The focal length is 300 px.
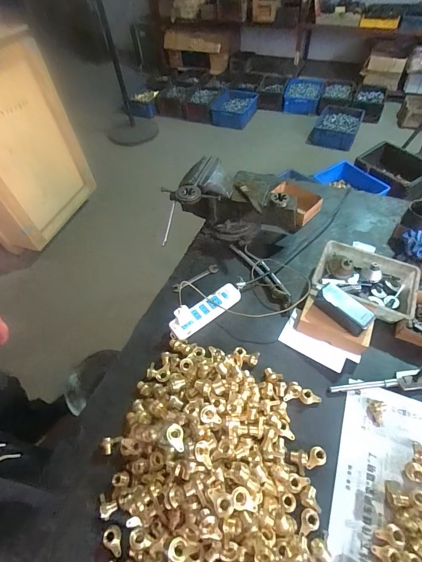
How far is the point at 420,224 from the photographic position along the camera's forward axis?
91.9 centimetres

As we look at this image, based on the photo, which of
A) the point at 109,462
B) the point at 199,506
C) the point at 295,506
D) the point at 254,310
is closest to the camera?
the point at 199,506

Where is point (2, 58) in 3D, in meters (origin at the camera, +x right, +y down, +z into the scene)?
(-0.818, -0.877, 1.186)

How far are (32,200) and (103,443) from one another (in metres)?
1.41

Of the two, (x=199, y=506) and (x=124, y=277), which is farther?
(x=124, y=277)

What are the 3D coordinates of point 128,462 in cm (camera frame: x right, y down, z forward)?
(-16.0, 35.4, 61.4)

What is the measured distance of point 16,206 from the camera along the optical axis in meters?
1.52

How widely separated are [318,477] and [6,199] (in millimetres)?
1662

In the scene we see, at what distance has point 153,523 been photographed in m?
0.54

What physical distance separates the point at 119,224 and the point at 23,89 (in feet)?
3.02

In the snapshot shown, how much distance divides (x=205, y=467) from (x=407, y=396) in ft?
1.54

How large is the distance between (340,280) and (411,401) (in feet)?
1.05

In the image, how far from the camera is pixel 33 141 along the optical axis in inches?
58.33

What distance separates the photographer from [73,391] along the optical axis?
1131 mm

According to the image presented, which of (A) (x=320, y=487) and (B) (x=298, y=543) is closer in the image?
(B) (x=298, y=543)

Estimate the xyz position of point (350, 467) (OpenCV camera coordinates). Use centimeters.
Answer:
(27.5, 36.7, 60.6)

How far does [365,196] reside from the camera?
1069 millimetres

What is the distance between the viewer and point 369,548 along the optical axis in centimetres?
53.8

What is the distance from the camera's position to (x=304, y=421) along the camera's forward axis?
0.66m

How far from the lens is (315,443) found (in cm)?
63.9

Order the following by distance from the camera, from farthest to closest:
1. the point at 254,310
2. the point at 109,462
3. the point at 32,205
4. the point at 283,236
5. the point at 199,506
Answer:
the point at 32,205 > the point at 283,236 > the point at 254,310 > the point at 109,462 > the point at 199,506

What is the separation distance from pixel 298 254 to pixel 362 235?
0.819ft
